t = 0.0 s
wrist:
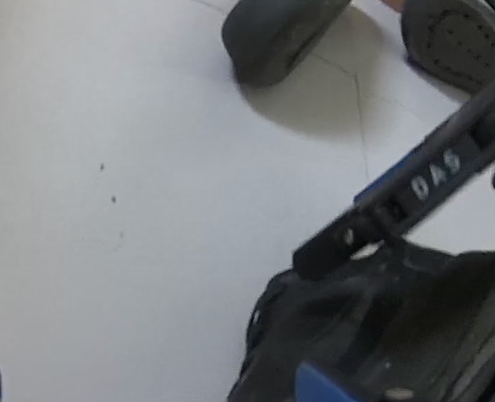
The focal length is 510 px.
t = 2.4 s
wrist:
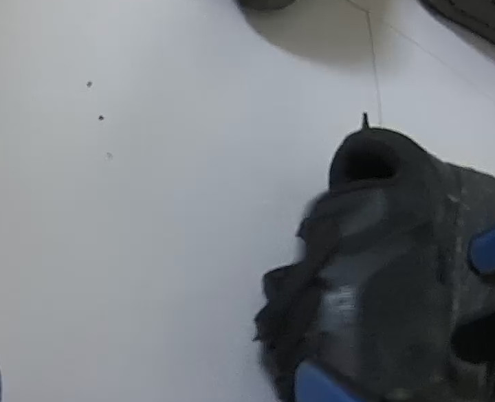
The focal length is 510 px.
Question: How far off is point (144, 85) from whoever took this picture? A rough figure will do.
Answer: 298 millimetres

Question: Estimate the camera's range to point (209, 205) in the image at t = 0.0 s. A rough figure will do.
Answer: 336 millimetres

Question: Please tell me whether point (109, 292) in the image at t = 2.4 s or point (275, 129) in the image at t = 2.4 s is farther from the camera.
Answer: point (275, 129) in the image at t = 2.4 s

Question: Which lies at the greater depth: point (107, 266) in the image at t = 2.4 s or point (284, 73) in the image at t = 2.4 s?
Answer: point (284, 73) in the image at t = 2.4 s

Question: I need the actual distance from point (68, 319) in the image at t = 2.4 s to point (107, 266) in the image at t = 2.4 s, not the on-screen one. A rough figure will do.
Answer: 34 millimetres

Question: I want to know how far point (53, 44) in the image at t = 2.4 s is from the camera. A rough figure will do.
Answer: 279 millimetres

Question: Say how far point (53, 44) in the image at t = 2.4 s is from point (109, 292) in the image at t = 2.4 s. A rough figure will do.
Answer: 154 millimetres

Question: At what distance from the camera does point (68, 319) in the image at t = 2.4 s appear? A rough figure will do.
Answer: 219 millimetres

